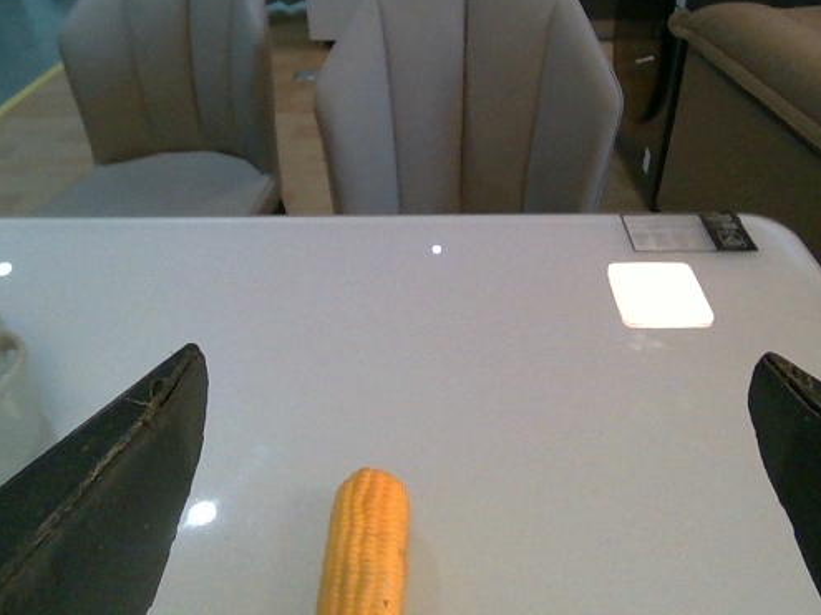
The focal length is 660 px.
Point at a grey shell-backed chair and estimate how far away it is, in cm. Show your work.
Location: (465, 95)
Edges: (315, 88), (619, 85)
Span in pixels = sqrt((619 - 315)^2 + (88 - 85)^2) = 304 px
Real span ≈ 46.4 cm
Depth = focal length * real span / span in pixels = 660 * 46.4 / 304 = 100.7 cm
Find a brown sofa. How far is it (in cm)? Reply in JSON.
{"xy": [788, 70], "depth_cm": 124.5}
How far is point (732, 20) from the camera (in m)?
1.49
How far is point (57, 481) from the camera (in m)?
0.07
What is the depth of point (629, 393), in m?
0.55
